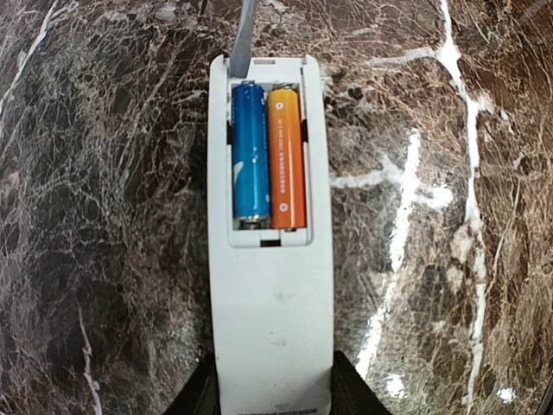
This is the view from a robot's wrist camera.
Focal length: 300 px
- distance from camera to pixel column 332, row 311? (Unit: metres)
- 0.080m
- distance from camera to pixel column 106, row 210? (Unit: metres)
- 0.106m
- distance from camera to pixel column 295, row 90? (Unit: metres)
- 0.090m
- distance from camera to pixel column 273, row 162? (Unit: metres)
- 0.085m
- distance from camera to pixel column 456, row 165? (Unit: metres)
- 0.103m
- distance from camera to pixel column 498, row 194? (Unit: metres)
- 0.101m
